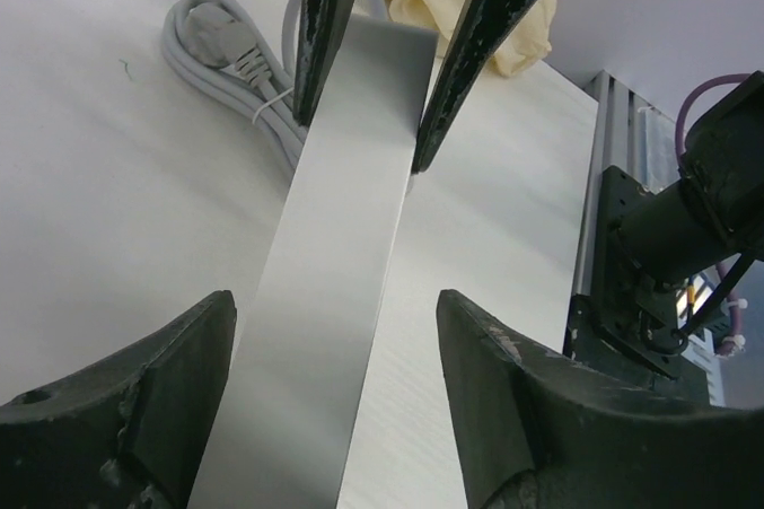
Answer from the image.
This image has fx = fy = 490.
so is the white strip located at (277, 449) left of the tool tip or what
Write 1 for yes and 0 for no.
1
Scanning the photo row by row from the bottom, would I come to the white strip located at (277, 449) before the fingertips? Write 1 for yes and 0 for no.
1
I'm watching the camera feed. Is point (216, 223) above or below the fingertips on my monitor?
above
